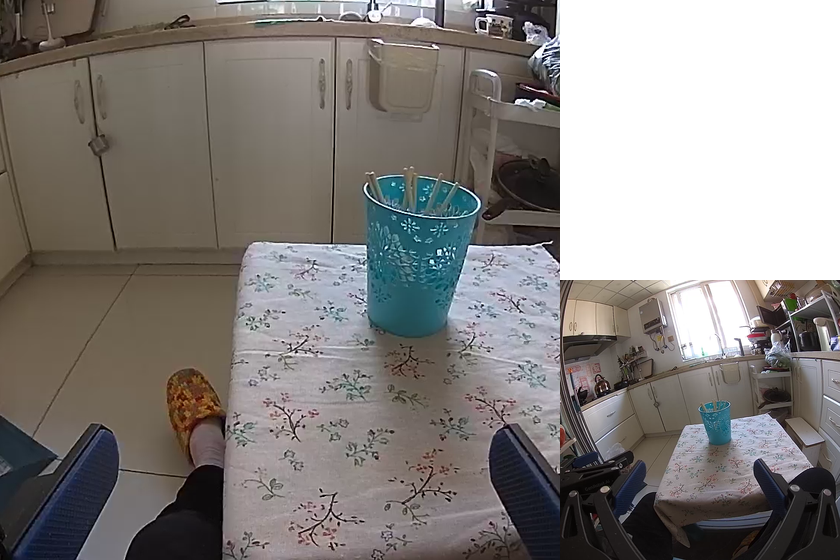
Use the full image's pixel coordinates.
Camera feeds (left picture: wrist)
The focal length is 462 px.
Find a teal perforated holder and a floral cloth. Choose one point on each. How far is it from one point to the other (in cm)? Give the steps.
Teal perforated holder: at (421, 255), depth: about 46.5 cm
Floral cloth: at (425, 442), depth: about 39.4 cm
Difference across the image: about 17.6 cm
Depth difference = 46.5 - 39.4 = 7.1 cm
Total distance = sqrt(difference across the image^2 + depth difference^2) = sqrt(17.6^2 + 7.1^2) = 19.0 cm
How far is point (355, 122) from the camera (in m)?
1.248
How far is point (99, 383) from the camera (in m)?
1.055
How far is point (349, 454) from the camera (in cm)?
38.4
